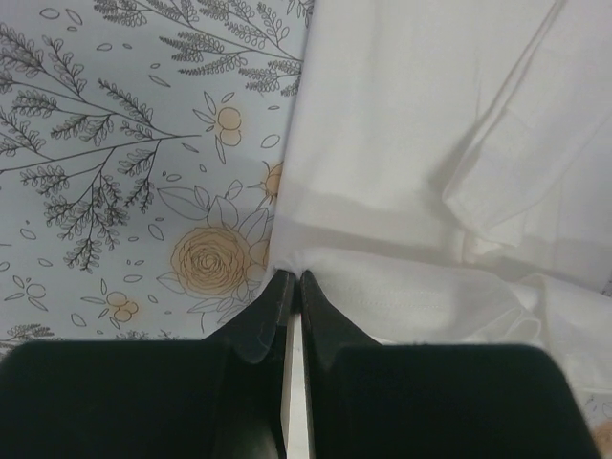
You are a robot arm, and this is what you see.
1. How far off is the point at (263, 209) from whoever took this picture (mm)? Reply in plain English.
Around 189 millimeters.
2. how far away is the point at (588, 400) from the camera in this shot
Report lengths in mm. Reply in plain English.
About 294 millimeters from the camera.
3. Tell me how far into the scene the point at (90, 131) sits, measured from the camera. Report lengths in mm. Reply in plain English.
The depth is 162 millimeters.
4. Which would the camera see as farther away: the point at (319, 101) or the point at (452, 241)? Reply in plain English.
The point at (452, 241) is the more distant one.
